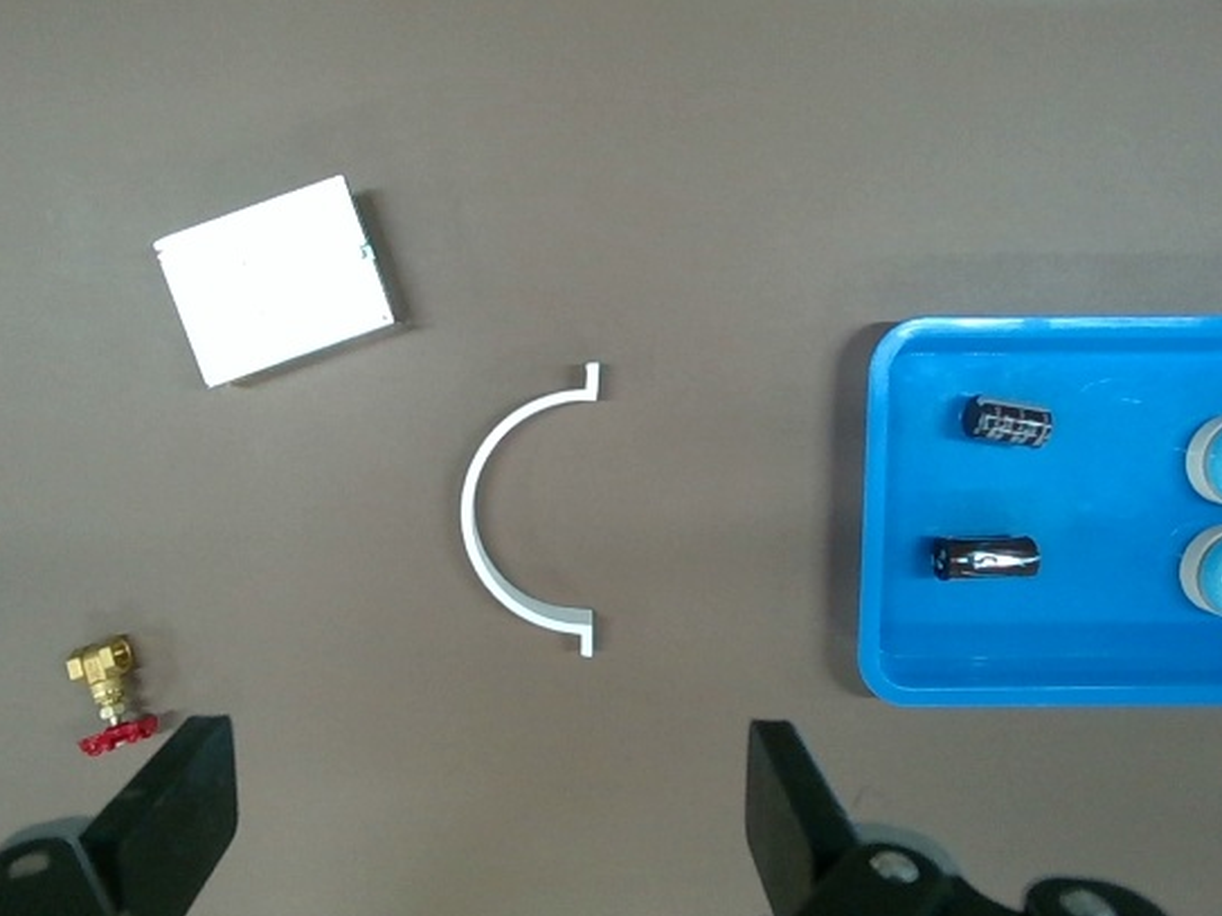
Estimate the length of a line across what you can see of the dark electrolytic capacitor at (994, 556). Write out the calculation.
Actual size ≈ 6.9 cm
Edge pixels: (932, 559), (1038, 555)
Size in pixels = √((1038 − 932)² + (559 − 555)²) = 106 px
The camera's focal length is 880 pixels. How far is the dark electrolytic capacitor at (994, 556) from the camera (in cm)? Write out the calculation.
Distance = focal length × actual size ÷ size in pixels = 880 × 6.9 ÷ 106 = 57.3 cm
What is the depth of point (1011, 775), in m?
0.63
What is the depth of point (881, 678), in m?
0.59
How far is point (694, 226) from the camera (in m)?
0.59
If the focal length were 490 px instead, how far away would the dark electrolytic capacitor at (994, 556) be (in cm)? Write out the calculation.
Distance = focal length × actual size ÷ size in pixels = 490 × 6.9 ÷ 106 = 31.9 cm
